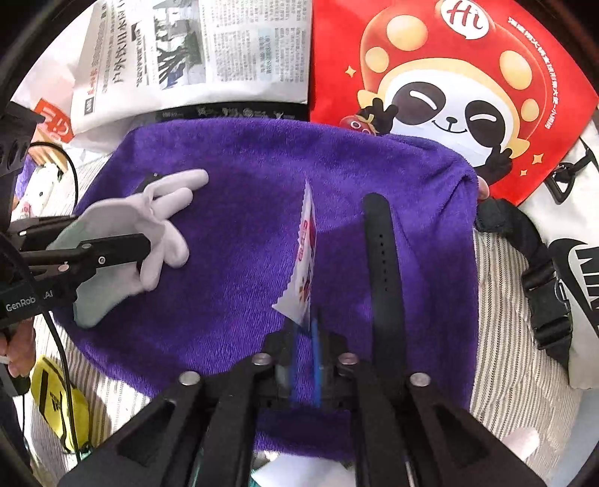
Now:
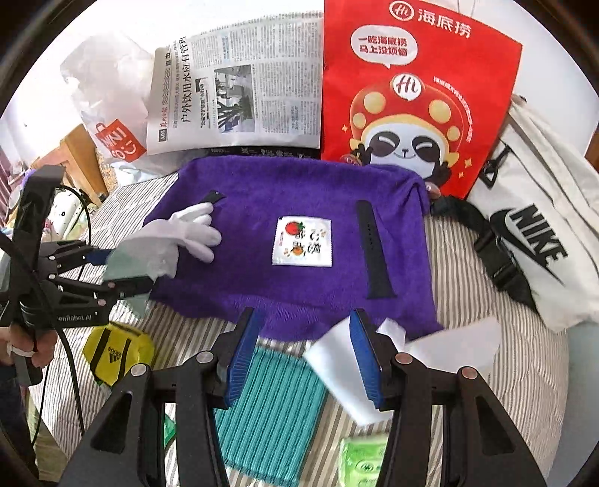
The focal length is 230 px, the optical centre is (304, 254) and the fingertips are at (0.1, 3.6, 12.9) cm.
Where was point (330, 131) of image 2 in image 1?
[325, 76]
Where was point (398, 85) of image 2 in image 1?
[451, 12]
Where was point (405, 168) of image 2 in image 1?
[448, 148]
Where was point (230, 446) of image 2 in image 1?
out of view
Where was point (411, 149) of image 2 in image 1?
[462, 120]
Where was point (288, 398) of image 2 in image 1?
out of view
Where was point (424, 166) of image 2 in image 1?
[477, 151]
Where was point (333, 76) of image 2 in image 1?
out of view
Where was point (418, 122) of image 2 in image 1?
[480, 78]
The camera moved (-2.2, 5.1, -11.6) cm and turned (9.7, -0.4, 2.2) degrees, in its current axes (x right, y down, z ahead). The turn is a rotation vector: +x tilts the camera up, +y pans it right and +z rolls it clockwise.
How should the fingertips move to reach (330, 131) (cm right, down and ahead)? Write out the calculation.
Same point in image 1: (325, 76)
Lens distortion: too large to triangulate
Depth by eye: about 27.5 cm
Right of the camera: about 3.5 cm
Down from the camera: about -16.5 cm
From the fingertips = (right, down, depth) - fingertips = (3.5, -16.5, 27.5) - (0.1, 3.6, 12.9) = (3.4, -20.1, 14.6) cm
Is that point where the fingertips would close? no
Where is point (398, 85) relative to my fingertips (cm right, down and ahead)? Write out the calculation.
Same point in image 1: (451, 12)
Lens distortion: too large to triangulate
Depth by eye: about 19.3 cm
Right of the camera: about 10.8 cm
Down from the camera: about -19.3 cm
From the fingertips = (right, down, depth) - fingertips = (10.8, -19.3, 19.3) - (0.1, 3.6, 12.9) = (10.7, -22.9, 6.4) cm
Is that point where the fingertips would close? no
